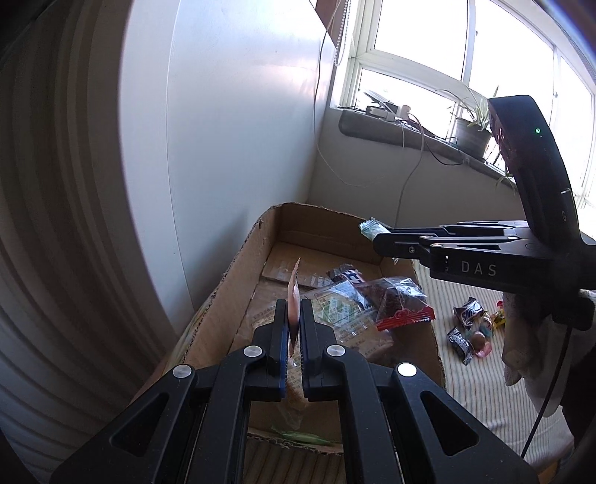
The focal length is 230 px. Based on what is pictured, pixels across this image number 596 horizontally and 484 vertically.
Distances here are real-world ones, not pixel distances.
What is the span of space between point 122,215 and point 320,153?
0.66 metres

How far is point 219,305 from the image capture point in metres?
0.16

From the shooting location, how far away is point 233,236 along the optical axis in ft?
0.88

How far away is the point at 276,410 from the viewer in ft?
0.45

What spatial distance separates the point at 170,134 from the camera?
0.12 metres

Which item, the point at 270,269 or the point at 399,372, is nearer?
the point at 399,372

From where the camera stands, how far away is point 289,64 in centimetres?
24.6

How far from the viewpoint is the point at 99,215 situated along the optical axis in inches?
4.42

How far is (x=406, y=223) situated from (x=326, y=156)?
33.8 cm

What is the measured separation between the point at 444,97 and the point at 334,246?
1.41m

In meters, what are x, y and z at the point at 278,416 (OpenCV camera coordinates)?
(-0.011, 0.122, 0.132)

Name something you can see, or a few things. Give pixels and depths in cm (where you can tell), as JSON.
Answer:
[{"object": "green packet", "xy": [369, 227], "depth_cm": 18.5}, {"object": "open cardboard box", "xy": [231, 283], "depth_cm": 17.9}, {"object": "dark wrapper", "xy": [350, 277]}, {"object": "plant pot", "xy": [471, 136], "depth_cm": 50.4}, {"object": "thin pink snack packet", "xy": [294, 287]}]

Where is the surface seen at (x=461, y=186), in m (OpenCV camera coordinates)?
(0.535, -0.192, 0.567)

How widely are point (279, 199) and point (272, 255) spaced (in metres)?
0.17

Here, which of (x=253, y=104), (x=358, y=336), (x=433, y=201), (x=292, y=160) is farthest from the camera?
(x=433, y=201)

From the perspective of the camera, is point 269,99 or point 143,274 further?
point 269,99

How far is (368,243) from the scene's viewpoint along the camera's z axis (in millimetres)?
300

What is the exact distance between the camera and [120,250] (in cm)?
12.3
